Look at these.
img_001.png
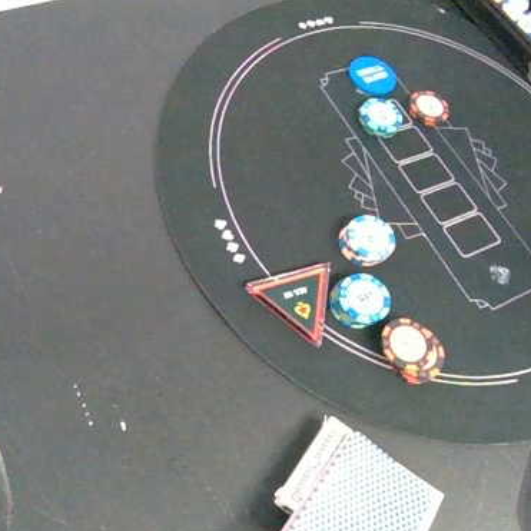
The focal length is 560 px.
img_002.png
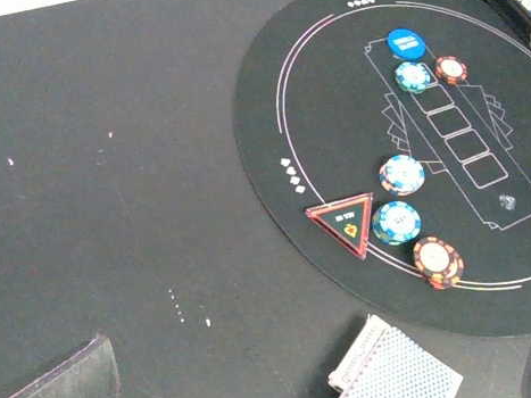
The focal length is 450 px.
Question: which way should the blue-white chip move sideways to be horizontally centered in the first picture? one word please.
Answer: left

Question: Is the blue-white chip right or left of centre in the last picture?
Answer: right

